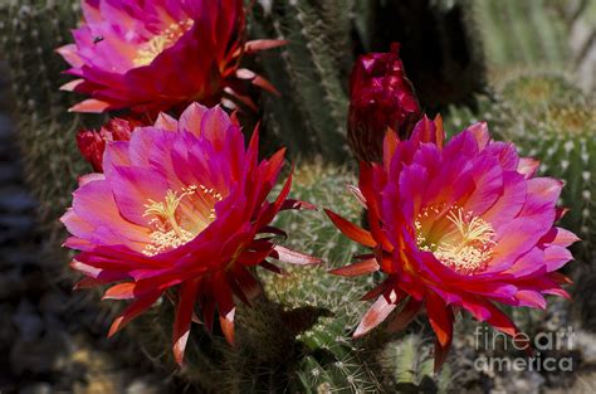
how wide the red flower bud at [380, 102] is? Roughly 40 millimeters.
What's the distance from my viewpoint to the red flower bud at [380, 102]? Maybe 747 millimeters.
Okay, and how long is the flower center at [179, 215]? Estimated 50 millimeters.
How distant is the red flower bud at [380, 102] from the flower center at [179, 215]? About 128 millimeters.
